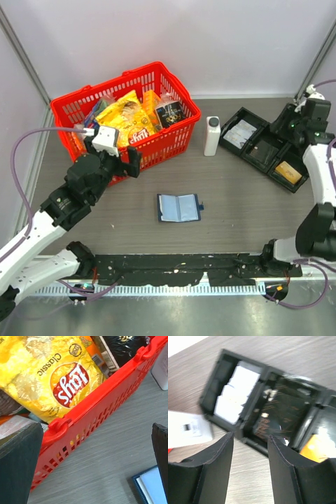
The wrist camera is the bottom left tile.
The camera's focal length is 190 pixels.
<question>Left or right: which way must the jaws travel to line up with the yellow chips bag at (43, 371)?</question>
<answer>left</answer>
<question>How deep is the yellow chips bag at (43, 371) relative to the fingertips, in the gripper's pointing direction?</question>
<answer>17.7 cm</answer>
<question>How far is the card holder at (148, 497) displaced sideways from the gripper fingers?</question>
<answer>9.2 cm right</answer>
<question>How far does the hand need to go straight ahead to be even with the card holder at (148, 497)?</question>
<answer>0.9 cm</answer>
